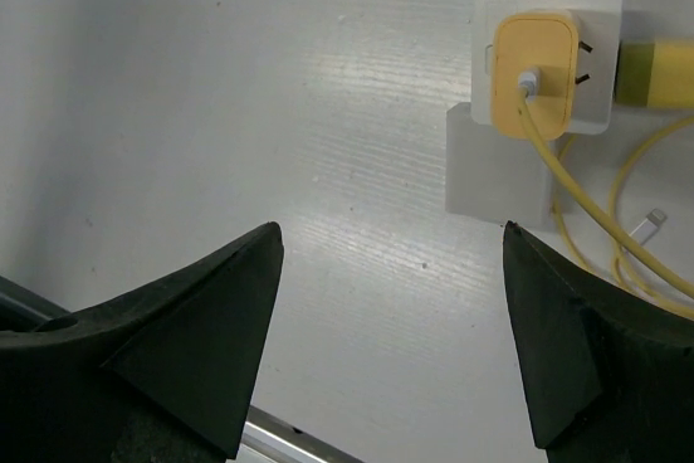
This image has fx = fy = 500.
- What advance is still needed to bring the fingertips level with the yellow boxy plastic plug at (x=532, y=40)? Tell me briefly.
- 57 millimetres forward.
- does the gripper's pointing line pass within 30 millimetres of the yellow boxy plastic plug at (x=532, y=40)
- no
